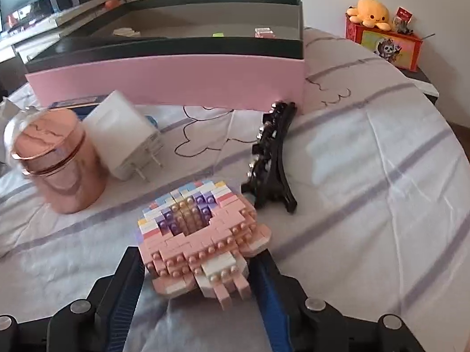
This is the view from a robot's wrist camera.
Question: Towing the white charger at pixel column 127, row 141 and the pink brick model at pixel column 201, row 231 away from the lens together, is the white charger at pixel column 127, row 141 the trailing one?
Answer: no

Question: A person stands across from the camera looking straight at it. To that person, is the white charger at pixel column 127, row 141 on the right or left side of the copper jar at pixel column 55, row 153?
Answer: left

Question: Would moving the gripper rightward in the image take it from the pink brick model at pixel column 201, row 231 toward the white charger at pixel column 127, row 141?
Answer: no

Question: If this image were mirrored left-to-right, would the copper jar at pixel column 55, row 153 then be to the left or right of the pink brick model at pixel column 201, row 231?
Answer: right

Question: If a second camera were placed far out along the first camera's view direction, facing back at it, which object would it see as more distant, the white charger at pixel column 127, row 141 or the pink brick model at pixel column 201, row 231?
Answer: the pink brick model

